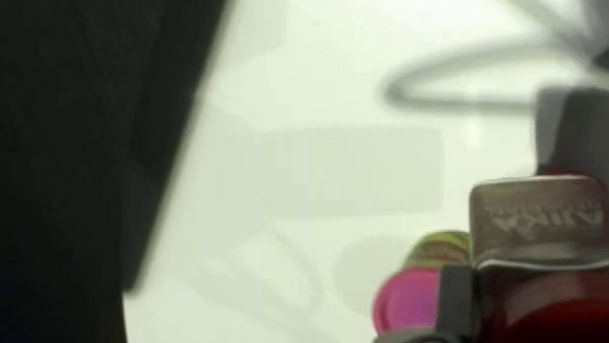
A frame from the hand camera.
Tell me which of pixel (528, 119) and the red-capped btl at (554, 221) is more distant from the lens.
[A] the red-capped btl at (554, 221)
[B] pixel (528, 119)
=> B
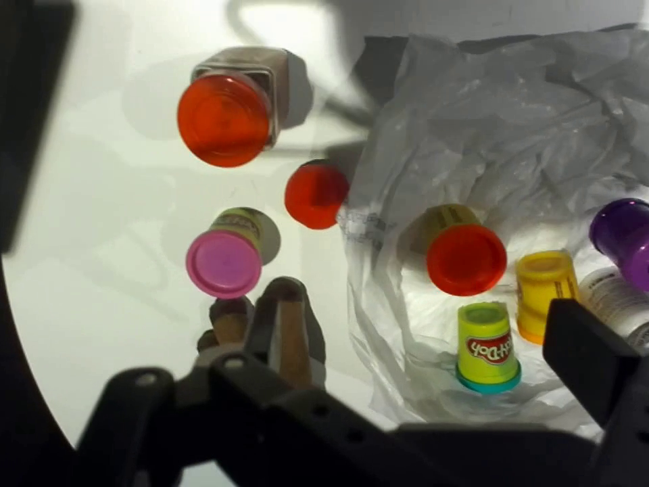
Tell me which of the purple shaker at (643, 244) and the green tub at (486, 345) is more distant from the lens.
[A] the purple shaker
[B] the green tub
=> B
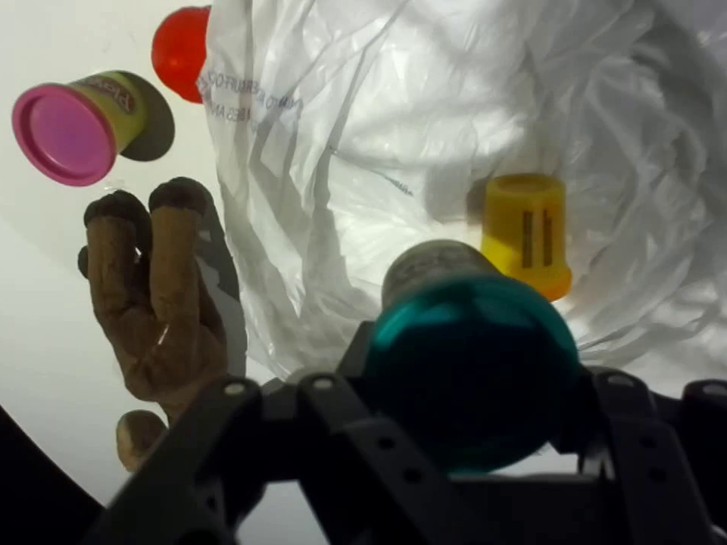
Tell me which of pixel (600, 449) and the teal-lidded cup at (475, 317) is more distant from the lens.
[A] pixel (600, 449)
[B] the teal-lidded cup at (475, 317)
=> B
